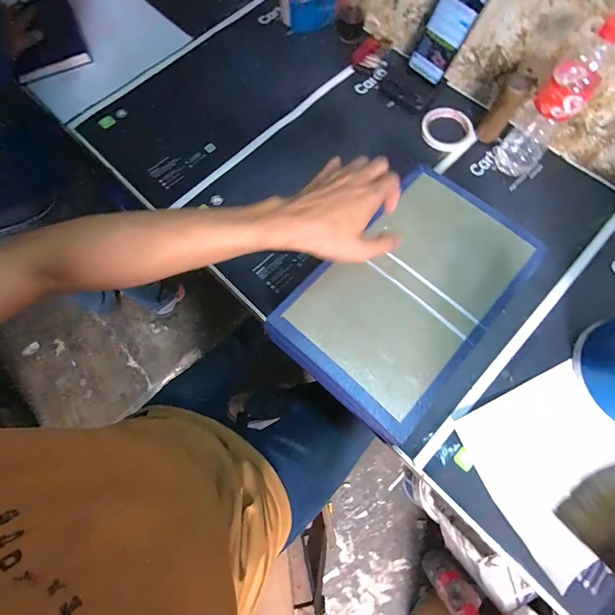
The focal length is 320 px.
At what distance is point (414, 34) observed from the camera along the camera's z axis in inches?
28.27

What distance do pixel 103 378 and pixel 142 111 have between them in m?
1.089

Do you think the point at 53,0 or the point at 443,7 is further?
the point at 53,0

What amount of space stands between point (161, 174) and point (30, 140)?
235 millimetres

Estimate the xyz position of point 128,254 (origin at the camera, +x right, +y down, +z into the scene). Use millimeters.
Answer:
(-162, -48, 294)

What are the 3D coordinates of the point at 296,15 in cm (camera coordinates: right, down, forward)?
(-2.5, -67.1, 74.5)

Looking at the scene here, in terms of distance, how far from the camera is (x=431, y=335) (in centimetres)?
40.3

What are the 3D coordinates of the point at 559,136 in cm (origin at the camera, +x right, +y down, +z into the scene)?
(48.0, -32.6, 61.9)

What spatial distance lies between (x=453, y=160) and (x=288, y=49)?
45.7 cm

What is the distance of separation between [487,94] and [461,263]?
50.8 cm

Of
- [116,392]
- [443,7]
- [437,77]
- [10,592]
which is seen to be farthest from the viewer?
[116,392]

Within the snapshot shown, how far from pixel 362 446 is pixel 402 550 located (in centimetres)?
83.2

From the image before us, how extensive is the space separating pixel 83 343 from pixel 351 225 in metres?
1.453

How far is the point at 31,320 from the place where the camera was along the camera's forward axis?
4.323 feet

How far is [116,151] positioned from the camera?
66.7 cm

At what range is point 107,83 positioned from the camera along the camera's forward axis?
694 millimetres

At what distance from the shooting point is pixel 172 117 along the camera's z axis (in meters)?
0.679

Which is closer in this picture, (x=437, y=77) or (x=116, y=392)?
(x=437, y=77)

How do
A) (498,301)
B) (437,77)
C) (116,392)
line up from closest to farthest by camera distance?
1. (498,301)
2. (437,77)
3. (116,392)

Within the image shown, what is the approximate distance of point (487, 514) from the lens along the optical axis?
440 mm

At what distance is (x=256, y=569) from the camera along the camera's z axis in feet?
1.389

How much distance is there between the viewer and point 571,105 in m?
0.483
